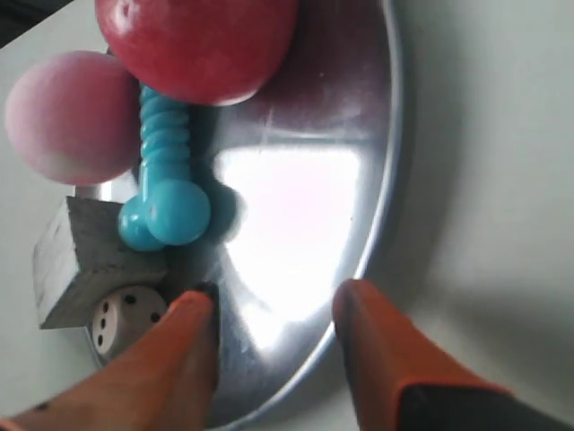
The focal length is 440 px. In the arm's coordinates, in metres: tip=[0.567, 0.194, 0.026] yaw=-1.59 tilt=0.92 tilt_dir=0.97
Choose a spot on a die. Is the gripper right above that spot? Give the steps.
Die: at (126, 313)
Spot straight below the gripper: (369, 303)
Error right in the picture ≈ -0.133 m
Error up in the picture ≈ -0.019 m
Picture right, in the arm's axes = (cos(yaw), sin(yaw)) = (cos(-1.59), sin(-1.59)) = (-0.019, -1.000)
Picture up, in the arm's axes = (-sin(yaw), cos(yaw)) = (1.000, -0.019)
Move = error right · picture right + error up · picture up = -0.133 · (-0.019, -1.000) + (-0.019) · (1.000, -0.019) = (-0.016, 0.133) m
Goal = tip + move = (0.567, 0.194) + (-0.016, 0.133) = (0.551, 0.327) m
Length of the move = √((-0.016)² + 0.133²) = 0.134 m
Lined up (within 0.02 m)? 0.134 ≥ 0.02, so no
